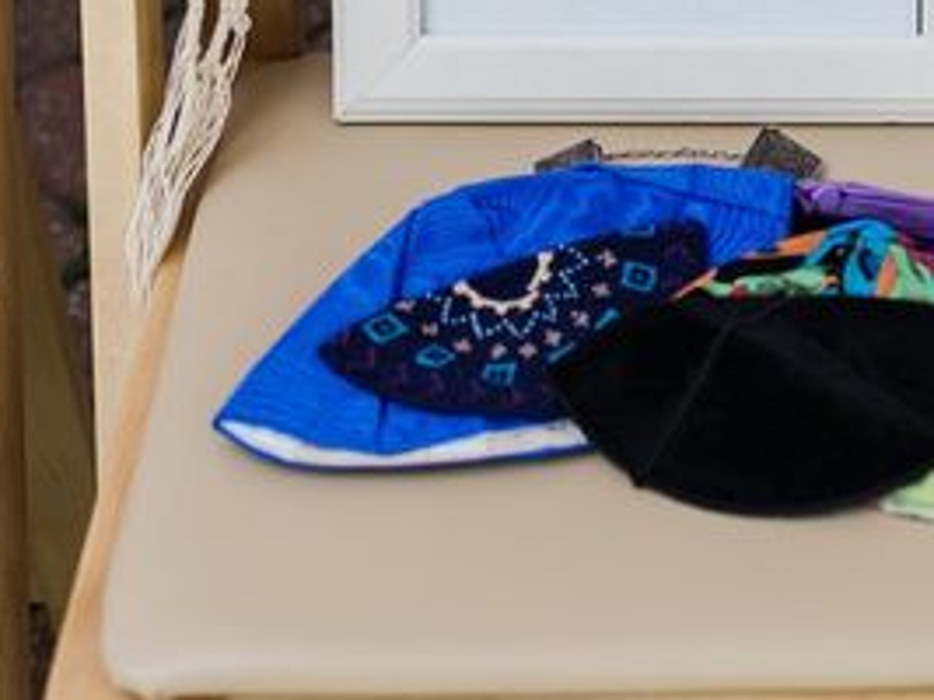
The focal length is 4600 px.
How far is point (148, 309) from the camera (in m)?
1.587
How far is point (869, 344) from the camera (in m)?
1.500
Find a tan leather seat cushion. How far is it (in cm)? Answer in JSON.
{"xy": [631, 554], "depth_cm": 143.5}
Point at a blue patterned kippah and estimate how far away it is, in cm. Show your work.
Location: (512, 323)
Edges: (355, 383), (704, 246)
Span in pixels = √((704 - 355)² + (383 - 246)²) = 375 px
Physical span ≈ 12.5 cm
Depth = focal length × physical span / span in pixels = 4600 × 12.5 / 375 = 153.3 cm
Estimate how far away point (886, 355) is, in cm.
149.9
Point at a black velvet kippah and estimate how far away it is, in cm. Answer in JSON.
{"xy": [788, 397], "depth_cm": 148.0}
